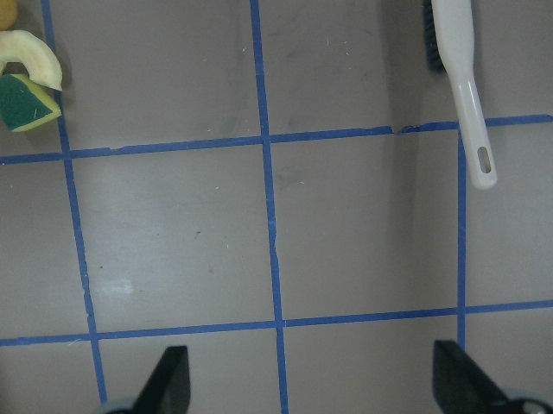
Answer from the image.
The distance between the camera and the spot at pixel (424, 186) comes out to 49.6cm.
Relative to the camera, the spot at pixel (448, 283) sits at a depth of 51.6cm.
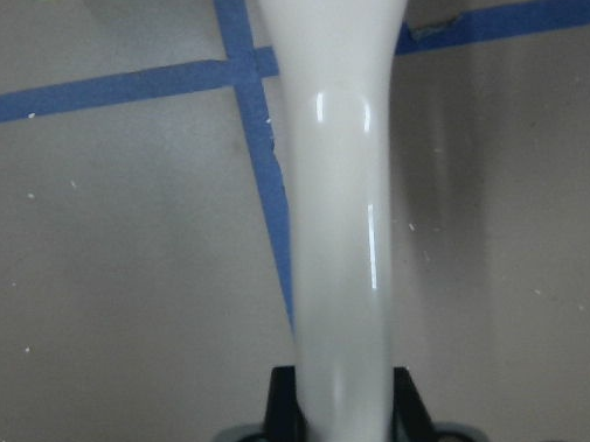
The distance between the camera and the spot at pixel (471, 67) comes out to 17.1cm.
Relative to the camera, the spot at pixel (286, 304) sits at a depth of 22.4cm.
